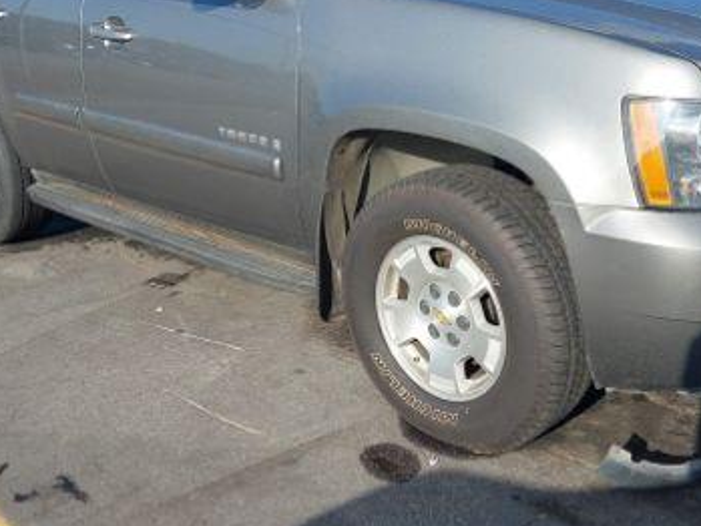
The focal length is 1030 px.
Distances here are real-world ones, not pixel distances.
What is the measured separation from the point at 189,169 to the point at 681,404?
1.92 metres

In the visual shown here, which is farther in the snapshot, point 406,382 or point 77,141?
point 77,141

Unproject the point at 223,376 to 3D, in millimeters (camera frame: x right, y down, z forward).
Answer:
(-454, 406, 3783)

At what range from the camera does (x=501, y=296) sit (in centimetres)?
282

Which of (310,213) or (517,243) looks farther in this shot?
(310,213)

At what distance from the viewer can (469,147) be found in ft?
9.50

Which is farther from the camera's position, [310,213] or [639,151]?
[310,213]

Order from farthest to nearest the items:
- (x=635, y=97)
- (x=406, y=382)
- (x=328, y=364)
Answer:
(x=328, y=364) > (x=406, y=382) > (x=635, y=97)

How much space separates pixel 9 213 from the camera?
5.12m

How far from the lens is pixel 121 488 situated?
3.13 meters

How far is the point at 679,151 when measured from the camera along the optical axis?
2.48m

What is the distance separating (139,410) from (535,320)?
1.50 meters

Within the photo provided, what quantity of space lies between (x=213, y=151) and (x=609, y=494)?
5.81 feet

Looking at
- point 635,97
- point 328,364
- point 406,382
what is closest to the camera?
point 635,97

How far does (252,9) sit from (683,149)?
61.4 inches

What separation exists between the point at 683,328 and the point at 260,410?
1.52 m

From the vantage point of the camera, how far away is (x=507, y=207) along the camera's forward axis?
2.78 m

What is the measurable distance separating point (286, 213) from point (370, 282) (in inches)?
18.9

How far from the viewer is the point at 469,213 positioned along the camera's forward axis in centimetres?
280

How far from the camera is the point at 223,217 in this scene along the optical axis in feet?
12.6

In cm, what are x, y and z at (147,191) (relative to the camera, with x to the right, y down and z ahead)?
(-81, -29, 417)

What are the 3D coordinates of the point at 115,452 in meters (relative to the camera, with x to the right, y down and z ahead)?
(-0.73, 0.59, 3.32)

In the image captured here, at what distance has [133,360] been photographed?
156 inches
